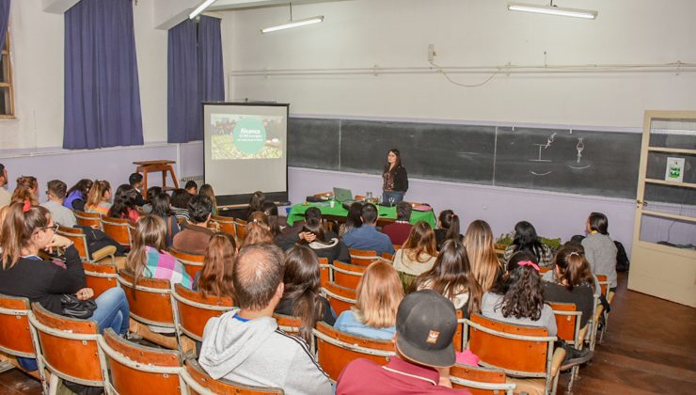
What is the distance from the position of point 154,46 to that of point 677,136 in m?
8.43

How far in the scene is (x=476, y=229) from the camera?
15.0 ft

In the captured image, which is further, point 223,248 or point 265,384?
point 223,248

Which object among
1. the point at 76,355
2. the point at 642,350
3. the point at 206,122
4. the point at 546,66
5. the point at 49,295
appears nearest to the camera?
the point at 76,355

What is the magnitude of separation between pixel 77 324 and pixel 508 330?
2365 millimetres

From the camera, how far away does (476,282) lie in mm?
3945

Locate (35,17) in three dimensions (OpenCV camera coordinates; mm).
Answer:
(-4600, -2649, 8328)

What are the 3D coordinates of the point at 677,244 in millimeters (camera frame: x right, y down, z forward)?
(4091, 578, 7027)

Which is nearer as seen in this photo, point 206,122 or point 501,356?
point 501,356

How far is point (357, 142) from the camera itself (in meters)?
10.3

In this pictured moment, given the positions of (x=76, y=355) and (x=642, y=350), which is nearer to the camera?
(x=76, y=355)

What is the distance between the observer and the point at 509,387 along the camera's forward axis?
2.51 meters

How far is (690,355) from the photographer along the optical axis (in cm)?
521

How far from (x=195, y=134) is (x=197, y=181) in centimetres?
91

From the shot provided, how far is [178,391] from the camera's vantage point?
252 centimetres

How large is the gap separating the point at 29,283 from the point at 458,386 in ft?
8.35

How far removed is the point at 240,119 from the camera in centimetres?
1043

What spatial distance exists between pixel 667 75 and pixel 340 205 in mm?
4740

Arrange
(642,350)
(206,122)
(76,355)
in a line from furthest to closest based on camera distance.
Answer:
1. (206,122)
2. (642,350)
3. (76,355)

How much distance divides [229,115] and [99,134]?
7.29 ft

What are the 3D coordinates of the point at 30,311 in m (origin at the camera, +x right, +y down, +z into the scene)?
(-1.72, 0.62, 3.06)

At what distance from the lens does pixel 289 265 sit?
312 centimetres

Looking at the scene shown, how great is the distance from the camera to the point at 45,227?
3545 millimetres
